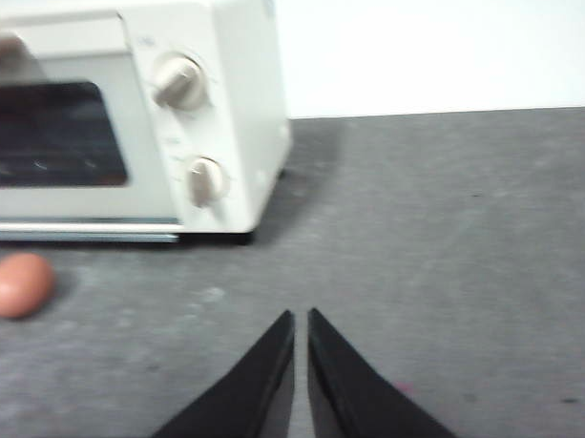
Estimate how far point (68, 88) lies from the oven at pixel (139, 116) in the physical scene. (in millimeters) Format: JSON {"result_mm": 56}
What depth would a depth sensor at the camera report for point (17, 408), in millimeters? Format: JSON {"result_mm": 264}
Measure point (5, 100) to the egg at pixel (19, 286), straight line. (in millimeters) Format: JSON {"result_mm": 145}
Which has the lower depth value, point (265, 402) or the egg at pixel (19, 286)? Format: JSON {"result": "point (265, 402)"}
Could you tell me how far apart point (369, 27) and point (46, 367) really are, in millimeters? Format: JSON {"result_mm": 586}
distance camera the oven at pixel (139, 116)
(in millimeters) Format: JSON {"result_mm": 328}
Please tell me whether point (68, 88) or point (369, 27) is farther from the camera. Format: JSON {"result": "point (369, 27)"}
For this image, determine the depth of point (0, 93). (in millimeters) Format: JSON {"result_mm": 336}
